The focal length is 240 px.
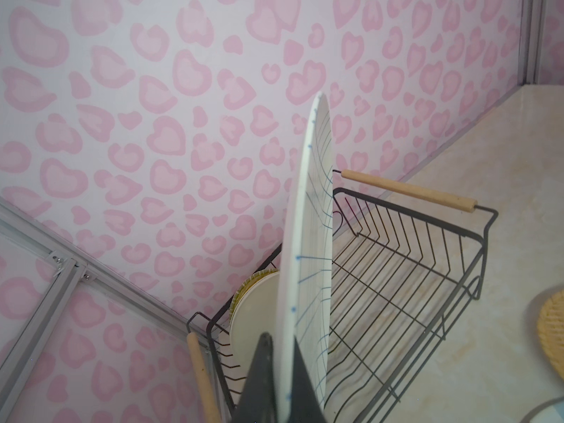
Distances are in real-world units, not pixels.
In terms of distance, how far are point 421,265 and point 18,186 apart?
784 millimetres

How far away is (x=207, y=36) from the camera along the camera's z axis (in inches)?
16.85

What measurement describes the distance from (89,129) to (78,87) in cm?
6.4

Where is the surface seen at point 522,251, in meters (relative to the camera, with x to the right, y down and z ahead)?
(0.436, 0.067, 0.441)

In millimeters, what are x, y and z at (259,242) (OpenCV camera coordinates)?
(-62, 79, 641)

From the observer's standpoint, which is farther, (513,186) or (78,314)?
(513,186)

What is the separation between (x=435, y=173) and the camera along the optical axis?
2.125ft

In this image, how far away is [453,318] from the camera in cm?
42.8

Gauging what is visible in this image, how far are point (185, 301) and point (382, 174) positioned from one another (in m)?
0.645

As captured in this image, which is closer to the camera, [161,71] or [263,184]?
[161,71]

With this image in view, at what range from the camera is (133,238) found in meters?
0.520

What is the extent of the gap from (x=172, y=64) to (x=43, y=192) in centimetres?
32.7

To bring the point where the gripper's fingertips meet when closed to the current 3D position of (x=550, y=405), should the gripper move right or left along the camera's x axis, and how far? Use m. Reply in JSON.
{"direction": "right", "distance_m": 0.353}

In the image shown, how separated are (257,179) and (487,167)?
0.555 metres

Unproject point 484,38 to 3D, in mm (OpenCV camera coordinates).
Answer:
(523, -416, 627)

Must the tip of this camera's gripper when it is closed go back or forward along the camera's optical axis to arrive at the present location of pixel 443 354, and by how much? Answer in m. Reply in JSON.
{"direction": "forward", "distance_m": 0.310}

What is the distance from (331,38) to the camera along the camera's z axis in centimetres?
50.2

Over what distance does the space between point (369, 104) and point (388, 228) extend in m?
0.296

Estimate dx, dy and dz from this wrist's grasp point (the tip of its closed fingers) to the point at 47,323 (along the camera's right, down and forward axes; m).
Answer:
(-0.357, 0.110, 0.257)

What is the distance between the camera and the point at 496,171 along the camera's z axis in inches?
22.35

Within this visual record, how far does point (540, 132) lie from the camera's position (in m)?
0.577

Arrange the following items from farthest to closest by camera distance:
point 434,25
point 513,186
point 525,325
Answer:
point 434,25, point 513,186, point 525,325

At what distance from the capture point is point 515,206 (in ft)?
1.630

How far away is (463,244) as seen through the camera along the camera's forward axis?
0.495 m

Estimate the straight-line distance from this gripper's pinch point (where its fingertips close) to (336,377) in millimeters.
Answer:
453

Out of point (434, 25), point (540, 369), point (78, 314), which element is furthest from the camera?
point (434, 25)
